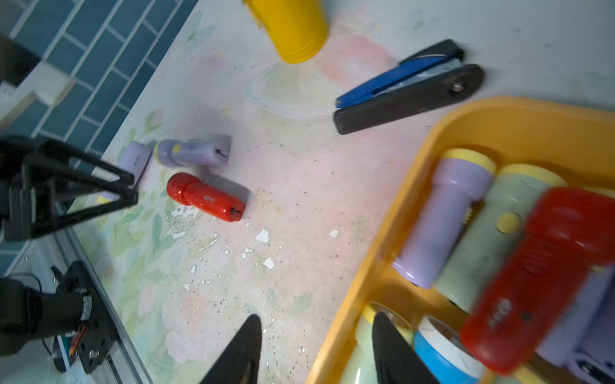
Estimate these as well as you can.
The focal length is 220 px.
As viewed from the wrist camera, by how much is the yellow tray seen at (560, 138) above or below the gripper's line (centimetres)? No need to be exact. Number only. Use signs: + is up. Answer: +5
The red flashlight seen at (189, 191) sits on which side of the fingers, left or right? Answer: left
In which direction and by how much should the end effector translate sideways to align with the yellow tray (centimetres)? No need to be exact. Number only. Use signs: + is right. Answer: +19
